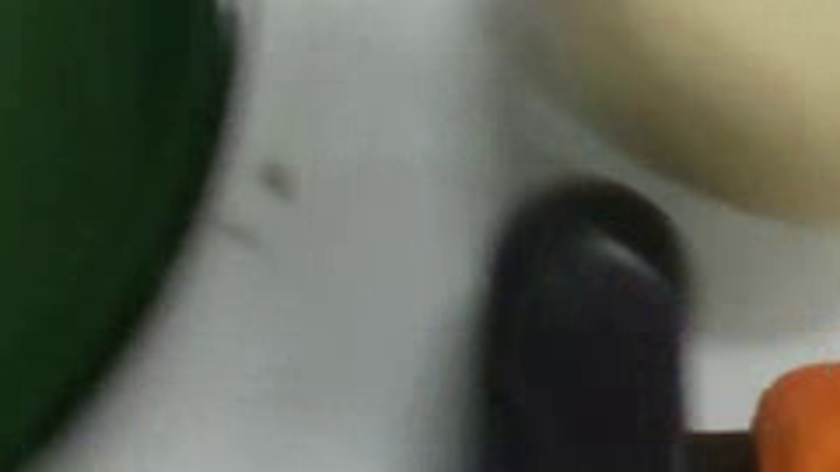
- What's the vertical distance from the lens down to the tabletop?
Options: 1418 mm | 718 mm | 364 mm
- 364 mm
